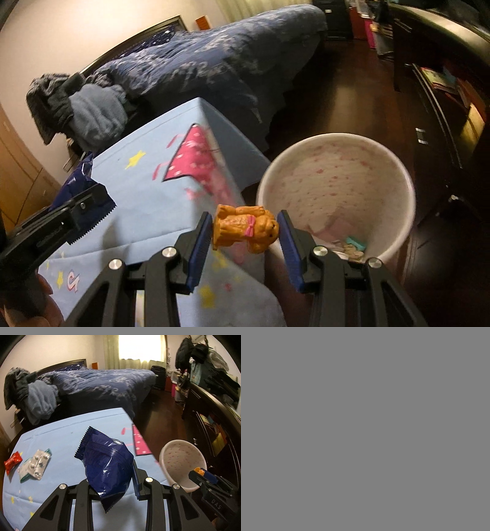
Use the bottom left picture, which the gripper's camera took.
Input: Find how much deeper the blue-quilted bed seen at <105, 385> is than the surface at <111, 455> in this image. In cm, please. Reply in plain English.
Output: The extra depth of the blue-quilted bed seen at <105, 385> over the surface at <111, 455> is 42.4cm.
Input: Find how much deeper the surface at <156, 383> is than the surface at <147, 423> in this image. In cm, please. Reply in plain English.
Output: The extra depth of the surface at <156, 383> over the surface at <147, 423> is 98.8cm.
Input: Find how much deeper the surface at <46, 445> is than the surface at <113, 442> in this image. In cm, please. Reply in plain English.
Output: The extra depth of the surface at <46, 445> over the surface at <113, 442> is 14.0cm.
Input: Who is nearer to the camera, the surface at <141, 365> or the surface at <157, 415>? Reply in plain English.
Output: In the depth comparison of the surface at <141, 365> and the surface at <157, 415>, the closer one is the surface at <157, 415>.
